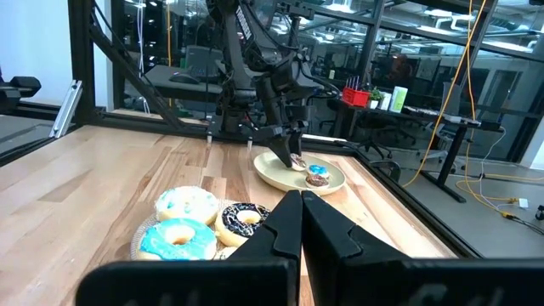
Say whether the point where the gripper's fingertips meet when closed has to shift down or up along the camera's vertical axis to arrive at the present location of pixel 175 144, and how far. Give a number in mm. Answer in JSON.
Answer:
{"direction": "up", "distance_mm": 42}

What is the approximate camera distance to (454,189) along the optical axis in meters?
3.06

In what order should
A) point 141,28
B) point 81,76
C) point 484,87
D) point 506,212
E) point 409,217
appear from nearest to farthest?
point 409,217 → point 81,76 → point 506,212 → point 141,28 → point 484,87

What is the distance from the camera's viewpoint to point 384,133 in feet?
11.86

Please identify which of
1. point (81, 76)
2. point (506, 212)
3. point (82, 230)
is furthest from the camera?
point (506, 212)

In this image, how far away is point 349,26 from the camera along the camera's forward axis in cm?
352.2

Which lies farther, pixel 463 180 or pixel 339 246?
pixel 463 180

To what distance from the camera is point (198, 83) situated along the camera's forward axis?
121.0cm

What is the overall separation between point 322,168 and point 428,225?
9.31 inches

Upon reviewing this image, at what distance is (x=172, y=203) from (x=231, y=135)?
15.88 inches

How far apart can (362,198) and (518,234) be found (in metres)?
2.74

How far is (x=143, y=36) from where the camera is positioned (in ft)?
10.60

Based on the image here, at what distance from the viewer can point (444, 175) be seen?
3.01 metres

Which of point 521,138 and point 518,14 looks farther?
point 521,138

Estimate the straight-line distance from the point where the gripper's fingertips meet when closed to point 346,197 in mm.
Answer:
476

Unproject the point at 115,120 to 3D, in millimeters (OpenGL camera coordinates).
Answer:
(-420, 87, -714)

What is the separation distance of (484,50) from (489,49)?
2.00 inches

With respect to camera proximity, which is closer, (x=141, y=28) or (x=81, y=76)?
(x=81, y=76)

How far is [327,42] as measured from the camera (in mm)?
3573

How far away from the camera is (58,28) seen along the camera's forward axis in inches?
93.54

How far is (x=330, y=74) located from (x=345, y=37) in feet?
1.62

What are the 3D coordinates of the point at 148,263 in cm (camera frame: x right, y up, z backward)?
(-1.6, -1.4, -3.5)

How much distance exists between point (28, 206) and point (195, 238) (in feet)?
0.82

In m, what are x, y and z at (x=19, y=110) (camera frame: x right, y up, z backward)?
(-0.634, 0.108, -0.676)

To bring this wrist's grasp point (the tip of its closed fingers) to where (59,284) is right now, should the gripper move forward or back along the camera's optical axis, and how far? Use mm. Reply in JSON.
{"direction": "forward", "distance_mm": 161}

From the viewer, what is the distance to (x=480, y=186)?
3.29 metres

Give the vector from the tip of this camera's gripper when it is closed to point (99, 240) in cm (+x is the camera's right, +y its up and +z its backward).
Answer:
(-22.8, -8.7, -22.6)
